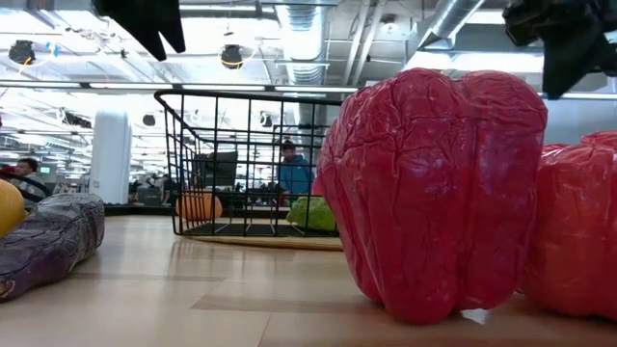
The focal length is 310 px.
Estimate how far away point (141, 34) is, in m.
0.40
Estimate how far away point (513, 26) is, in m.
0.41
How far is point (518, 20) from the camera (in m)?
0.40
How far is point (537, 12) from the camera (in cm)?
38.5
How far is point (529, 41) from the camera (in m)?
0.43
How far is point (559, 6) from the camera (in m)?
0.34
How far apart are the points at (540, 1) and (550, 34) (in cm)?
5.7
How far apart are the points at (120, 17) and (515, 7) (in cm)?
49.2
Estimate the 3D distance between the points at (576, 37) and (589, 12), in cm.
2.4
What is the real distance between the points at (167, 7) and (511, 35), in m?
0.44
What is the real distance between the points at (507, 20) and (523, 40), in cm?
3.8
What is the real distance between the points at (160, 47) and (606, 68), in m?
0.58
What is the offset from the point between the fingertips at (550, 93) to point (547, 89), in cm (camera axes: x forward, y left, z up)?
-0.8, 1.0, 0.2
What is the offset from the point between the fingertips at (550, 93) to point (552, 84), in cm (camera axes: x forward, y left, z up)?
-1.3, 0.8, 0.7
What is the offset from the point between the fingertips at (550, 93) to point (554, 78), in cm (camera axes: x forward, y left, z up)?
-1.4, 0.6, 1.3
